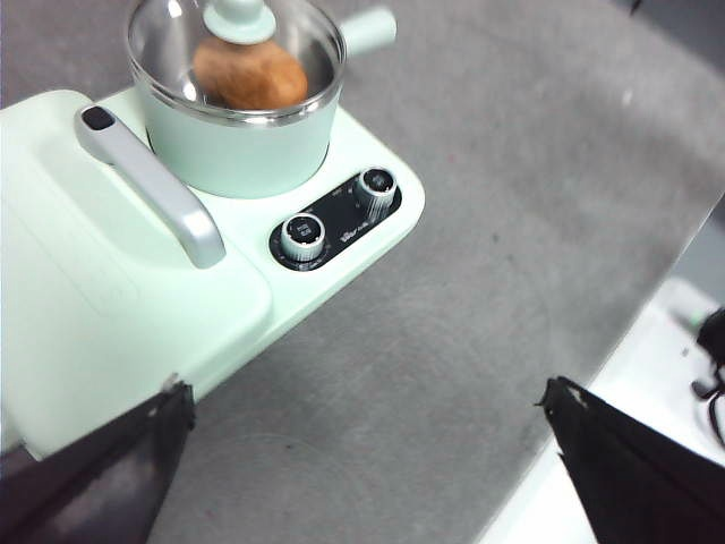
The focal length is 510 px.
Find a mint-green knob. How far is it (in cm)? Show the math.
Location: (238, 22)
Edge pixels: (204, 22), (275, 22)
Apparent size = 275 - 204 = 71 px
Real size ≈ 4.9 cm
Depth = focal length · real size / apparent size = 510 · 4.9 / 71 = 35.2 cm
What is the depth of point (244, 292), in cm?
34.6
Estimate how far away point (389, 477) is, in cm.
38.9
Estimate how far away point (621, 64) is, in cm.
72.9
